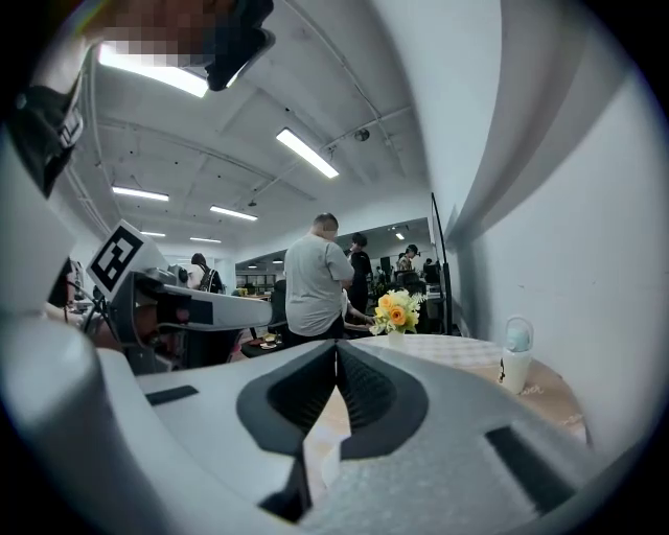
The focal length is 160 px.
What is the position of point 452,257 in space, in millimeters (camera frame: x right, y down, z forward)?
(1976, -118, 2317)

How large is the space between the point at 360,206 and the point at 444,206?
223.1cm

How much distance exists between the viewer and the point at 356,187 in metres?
3.518

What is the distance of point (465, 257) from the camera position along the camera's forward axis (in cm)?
151.0

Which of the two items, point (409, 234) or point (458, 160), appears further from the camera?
point (409, 234)

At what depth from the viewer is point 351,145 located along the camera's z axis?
7.328 ft

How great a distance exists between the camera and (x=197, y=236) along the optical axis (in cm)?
470.9

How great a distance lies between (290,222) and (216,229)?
3118 millimetres

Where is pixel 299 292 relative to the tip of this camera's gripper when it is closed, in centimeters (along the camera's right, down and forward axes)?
(-24.9, 14.1, 97.3)

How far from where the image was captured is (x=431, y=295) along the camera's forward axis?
2117mm

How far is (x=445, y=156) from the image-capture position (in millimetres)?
865

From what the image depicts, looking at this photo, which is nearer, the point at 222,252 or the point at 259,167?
the point at 259,167

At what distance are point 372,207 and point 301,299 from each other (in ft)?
9.690

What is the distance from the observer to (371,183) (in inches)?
131.37

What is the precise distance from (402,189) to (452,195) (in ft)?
7.512

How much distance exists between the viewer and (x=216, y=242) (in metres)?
4.955

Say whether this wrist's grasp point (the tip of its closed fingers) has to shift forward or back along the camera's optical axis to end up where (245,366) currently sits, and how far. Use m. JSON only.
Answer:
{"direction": "back", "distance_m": 0.043}

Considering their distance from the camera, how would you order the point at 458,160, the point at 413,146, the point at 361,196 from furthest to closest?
the point at 361,196 → the point at 413,146 → the point at 458,160

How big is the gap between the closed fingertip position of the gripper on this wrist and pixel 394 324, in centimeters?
31.1

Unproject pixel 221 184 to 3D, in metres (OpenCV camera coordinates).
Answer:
(-2.779, -1.942, 3.062)

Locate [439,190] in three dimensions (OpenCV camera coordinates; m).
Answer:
(1.257, -0.897, 1.600)

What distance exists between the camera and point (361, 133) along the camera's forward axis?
5.508ft

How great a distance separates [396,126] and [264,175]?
2616 millimetres

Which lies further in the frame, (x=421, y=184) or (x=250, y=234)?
(x=250, y=234)

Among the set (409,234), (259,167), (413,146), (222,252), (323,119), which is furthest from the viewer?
(222,252)

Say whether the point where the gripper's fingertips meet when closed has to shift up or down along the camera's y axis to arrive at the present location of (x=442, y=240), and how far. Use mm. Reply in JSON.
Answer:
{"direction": "up", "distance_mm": 235}

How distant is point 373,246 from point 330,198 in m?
1.806
